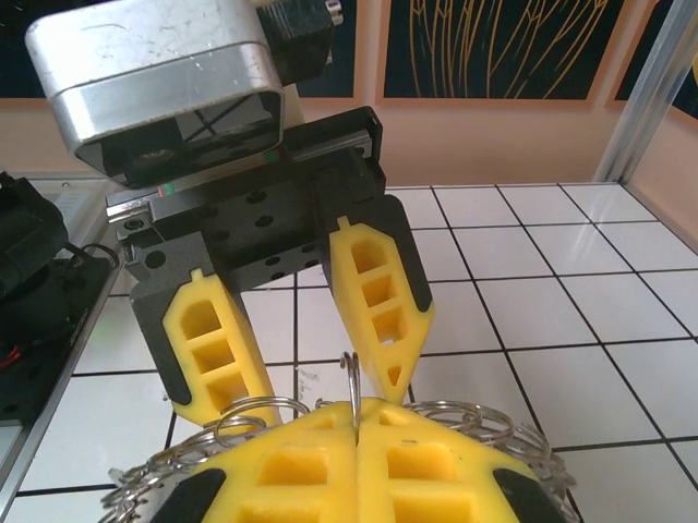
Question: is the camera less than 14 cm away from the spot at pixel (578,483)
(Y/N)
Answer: N

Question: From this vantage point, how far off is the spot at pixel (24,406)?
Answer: 34.6 cm

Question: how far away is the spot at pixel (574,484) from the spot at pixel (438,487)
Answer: 31.3 cm

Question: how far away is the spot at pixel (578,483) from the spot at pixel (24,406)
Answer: 43.9 cm

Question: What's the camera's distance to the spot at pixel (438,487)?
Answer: 5.9 cm

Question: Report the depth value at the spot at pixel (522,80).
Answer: 61.4 cm

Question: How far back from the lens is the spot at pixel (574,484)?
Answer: 30.4 cm

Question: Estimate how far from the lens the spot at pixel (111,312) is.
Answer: 43.7 cm

